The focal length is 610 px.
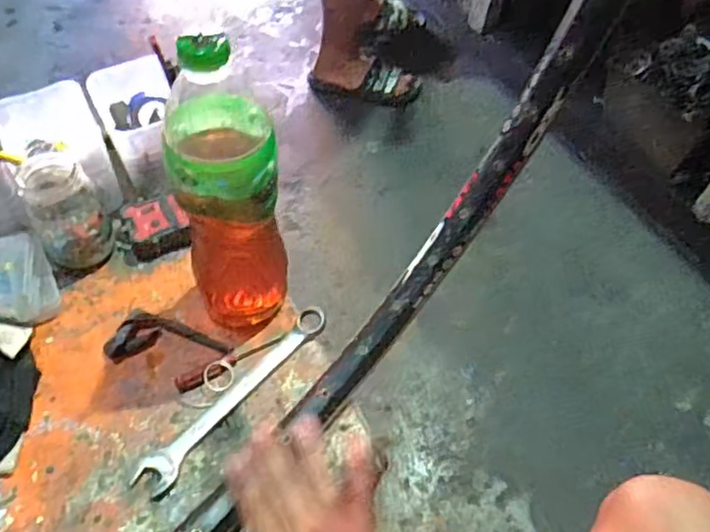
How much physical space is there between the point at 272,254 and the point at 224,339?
10.2cm

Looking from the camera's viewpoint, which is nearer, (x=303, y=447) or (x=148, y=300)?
(x=303, y=447)

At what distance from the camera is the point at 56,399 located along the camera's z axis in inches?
20.07

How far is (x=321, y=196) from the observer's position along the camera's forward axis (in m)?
1.31

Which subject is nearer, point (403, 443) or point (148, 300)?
point (148, 300)

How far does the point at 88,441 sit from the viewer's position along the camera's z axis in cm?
48.9

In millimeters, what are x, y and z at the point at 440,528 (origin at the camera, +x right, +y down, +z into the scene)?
(129, 396, 919)

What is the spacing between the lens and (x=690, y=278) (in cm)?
122.3

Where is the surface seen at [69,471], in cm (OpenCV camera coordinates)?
(-22.3, 16.0, 47.5)

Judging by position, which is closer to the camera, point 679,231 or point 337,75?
point 679,231

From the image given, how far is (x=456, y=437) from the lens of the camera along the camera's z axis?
3.292 ft

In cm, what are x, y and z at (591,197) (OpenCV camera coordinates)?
(53.0, -15.3, 136.4)

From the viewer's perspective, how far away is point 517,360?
1079 mm

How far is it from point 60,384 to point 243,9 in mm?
1472

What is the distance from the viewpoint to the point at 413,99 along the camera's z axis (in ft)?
4.98

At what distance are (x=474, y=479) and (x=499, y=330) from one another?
0.28 m

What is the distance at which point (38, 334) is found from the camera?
54.5cm

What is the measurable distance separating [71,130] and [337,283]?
24.94 inches

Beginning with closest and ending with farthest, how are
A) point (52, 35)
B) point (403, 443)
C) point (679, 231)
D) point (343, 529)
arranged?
point (343, 529) < point (403, 443) < point (679, 231) < point (52, 35)

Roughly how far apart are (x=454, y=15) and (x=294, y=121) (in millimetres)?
608

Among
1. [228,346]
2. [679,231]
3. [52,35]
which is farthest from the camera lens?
[52,35]

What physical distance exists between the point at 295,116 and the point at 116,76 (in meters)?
0.86

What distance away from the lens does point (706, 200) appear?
1.20 meters
